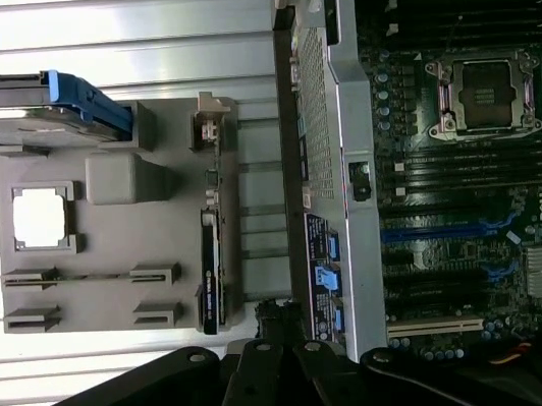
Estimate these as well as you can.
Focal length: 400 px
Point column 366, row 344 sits 0.202 m from the camera.
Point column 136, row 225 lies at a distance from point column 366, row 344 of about 0.233 m.
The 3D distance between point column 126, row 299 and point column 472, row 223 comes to 0.313 m.
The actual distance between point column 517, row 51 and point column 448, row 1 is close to 0.074 m.
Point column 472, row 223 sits 0.354 m from the camera.
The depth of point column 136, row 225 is 0.355 m.
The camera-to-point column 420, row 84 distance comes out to 0.348 m.
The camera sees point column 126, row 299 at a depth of 0.356 m.
